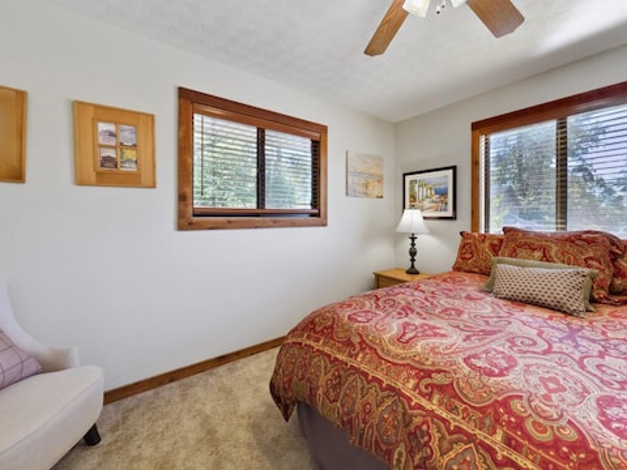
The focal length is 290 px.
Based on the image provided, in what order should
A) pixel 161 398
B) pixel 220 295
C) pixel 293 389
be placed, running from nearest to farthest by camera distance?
1. pixel 293 389
2. pixel 161 398
3. pixel 220 295

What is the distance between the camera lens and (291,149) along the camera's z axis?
2.81m

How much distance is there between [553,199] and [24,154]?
370 centimetres

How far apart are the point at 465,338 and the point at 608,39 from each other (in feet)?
7.80

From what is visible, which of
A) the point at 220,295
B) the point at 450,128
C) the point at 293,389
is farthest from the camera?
the point at 450,128

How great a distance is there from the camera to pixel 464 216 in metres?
2.87

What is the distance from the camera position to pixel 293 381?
4.49 ft

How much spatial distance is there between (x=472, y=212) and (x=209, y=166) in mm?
2490

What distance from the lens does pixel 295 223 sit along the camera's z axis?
277 cm

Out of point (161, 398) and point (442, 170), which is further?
point (442, 170)

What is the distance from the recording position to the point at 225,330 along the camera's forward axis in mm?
2430

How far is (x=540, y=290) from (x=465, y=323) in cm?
65

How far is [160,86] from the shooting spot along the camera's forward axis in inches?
82.6

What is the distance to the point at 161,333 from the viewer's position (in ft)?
7.04

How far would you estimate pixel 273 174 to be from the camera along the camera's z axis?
273 centimetres

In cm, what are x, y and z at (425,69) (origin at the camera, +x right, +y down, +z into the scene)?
(93, -136, 231)

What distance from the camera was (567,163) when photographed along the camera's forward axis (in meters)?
2.23

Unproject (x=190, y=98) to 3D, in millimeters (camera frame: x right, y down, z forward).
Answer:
(-914, -1023, 2205)

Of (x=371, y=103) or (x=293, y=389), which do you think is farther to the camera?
(x=371, y=103)

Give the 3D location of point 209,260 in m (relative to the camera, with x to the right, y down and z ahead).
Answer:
(-0.82, 0.20, 2.35)

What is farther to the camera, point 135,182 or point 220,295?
point 220,295

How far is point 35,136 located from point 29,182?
265 mm

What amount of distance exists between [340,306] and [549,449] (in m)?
0.99
